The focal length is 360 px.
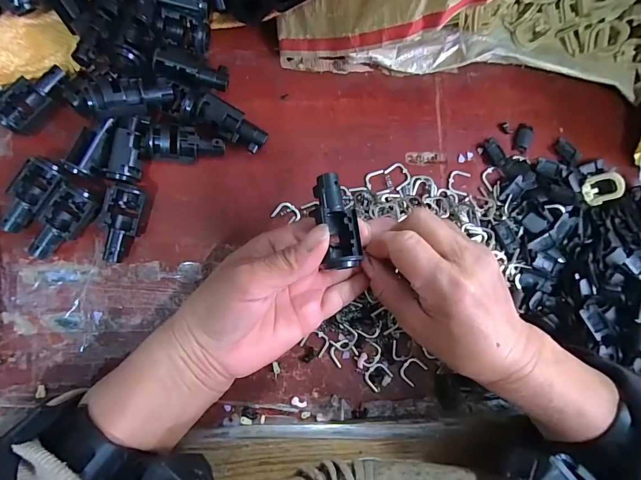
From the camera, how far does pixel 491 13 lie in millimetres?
295

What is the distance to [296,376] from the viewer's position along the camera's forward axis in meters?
0.27

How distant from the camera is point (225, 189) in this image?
26.7 centimetres

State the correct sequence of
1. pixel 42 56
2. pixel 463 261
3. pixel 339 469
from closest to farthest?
pixel 463 261
pixel 339 469
pixel 42 56

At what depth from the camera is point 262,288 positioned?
183 mm

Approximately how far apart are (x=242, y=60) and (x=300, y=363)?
0.769 ft

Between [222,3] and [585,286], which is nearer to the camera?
[222,3]

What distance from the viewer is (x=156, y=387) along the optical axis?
0.603 feet

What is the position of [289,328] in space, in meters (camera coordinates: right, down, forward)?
(-0.019, 0.052, 0.215)

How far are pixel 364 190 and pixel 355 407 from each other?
162mm

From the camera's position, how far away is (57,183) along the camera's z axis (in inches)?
8.92

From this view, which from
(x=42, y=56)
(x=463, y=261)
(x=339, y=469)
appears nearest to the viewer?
(x=463, y=261)

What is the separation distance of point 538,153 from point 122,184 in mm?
327

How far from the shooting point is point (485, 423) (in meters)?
0.27

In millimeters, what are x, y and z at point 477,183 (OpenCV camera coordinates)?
(125, -46, 304)

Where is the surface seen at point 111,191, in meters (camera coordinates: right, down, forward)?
(-0.141, -0.032, 0.235)

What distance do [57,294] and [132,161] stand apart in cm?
10.6

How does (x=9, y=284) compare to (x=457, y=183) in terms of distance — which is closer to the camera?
(x=9, y=284)

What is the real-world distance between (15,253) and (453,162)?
1.095ft

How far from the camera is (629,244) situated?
0.30m

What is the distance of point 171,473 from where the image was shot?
17.0 cm

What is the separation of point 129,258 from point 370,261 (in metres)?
0.17
